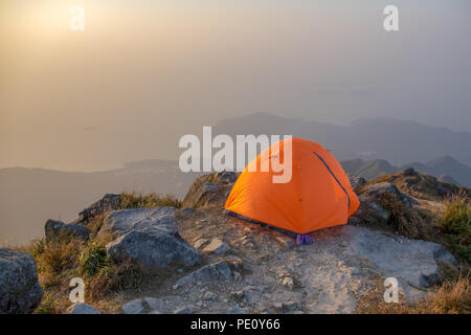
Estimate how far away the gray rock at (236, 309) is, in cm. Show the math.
Opposite edges: (227, 311), (246, 311)
True size ≈ 37.4 cm
Apparent size = 246 − 227 = 19 px
Focal length ≈ 300 px
Distance = focal length × true size ÷ apparent size = 300 × 37.4 ÷ 19 = 590.5 cm
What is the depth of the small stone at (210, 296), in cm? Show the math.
Opposite edges: (203, 295), (217, 296)
True size ≈ 28.8 cm
Apparent size = √((217 − 203)² + (296 − 295)²) = 14 px
Distance = focal length × true size ÷ apparent size = 300 × 28.8 ÷ 14 = 617.1 cm
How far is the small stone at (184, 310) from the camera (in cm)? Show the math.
Opposite edges: (174, 311), (193, 311)
True size ≈ 35.1 cm
Apparent size = 193 − 174 = 19 px
Distance = focal length × true size ÷ apparent size = 300 × 35.1 ÷ 19 = 554.2 cm
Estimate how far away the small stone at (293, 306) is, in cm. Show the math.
Opposite edges: (284, 307), (301, 307)
True size ≈ 34.1 cm
Apparent size = 301 − 284 = 17 px
Distance = focal length × true size ÷ apparent size = 300 × 34.1 ÷ 17 = 601.8 cm
